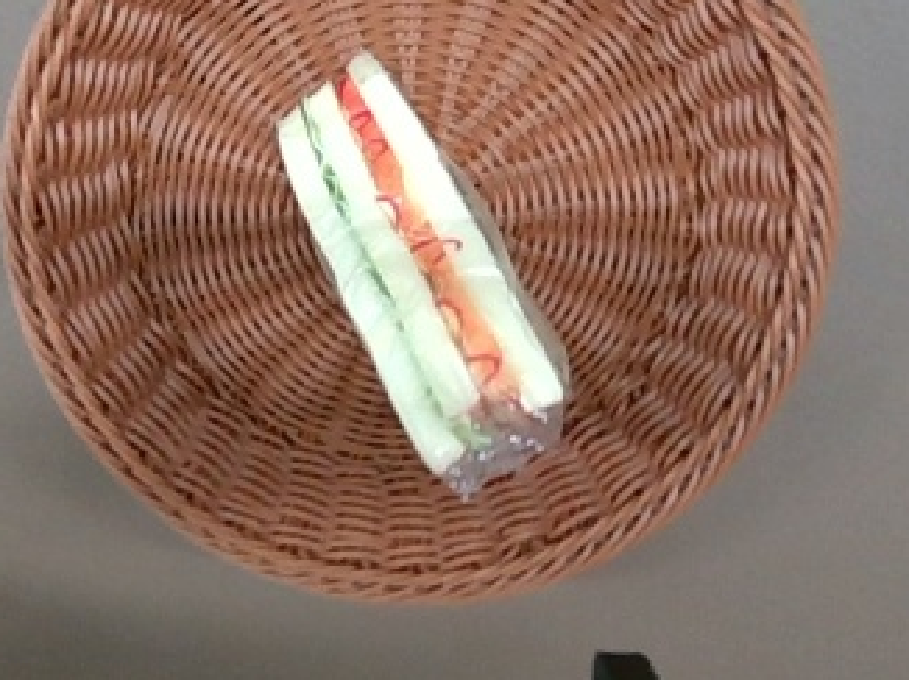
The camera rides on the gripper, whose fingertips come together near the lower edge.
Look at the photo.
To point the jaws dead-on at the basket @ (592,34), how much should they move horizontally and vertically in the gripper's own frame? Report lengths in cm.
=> right by 9.9 centimeters / up by 11.7 centimeters
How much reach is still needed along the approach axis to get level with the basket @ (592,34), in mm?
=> approx. 256 millimeters
